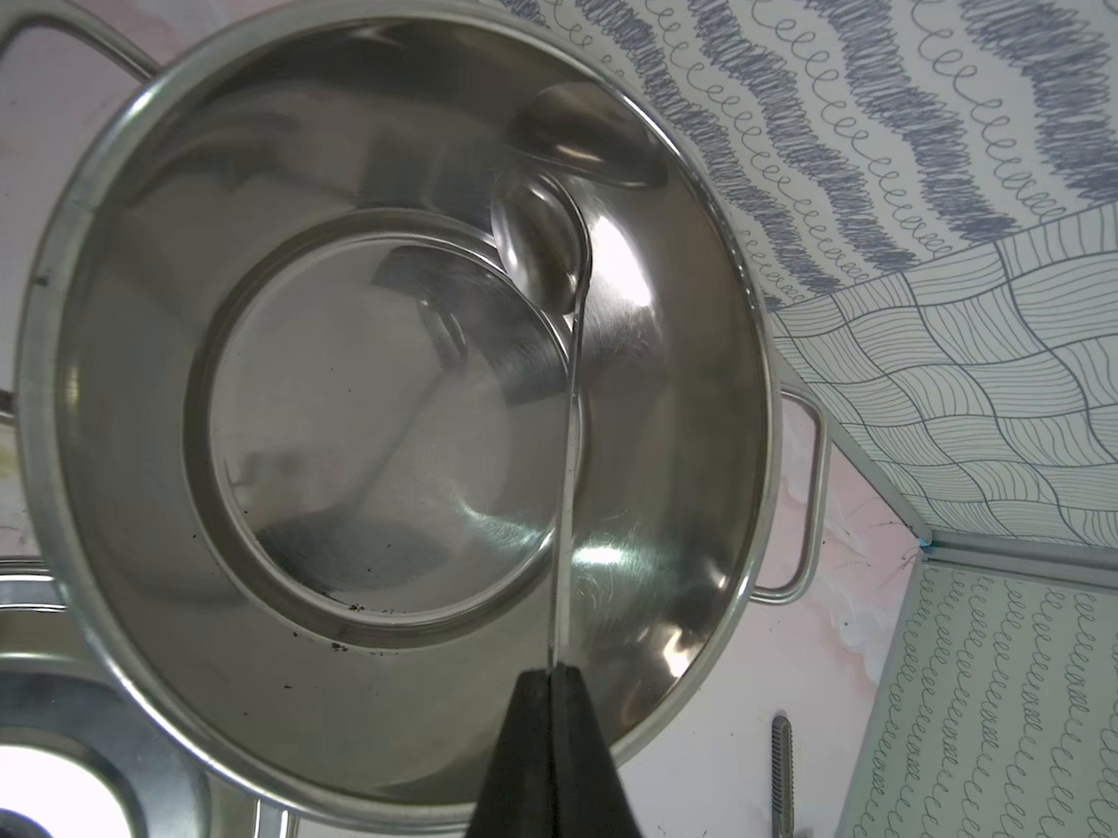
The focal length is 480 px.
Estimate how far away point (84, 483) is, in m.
0.122
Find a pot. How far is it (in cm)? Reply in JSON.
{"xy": [286, 409], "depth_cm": 28.3}
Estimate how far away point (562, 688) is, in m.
0.086
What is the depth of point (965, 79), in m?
0.265
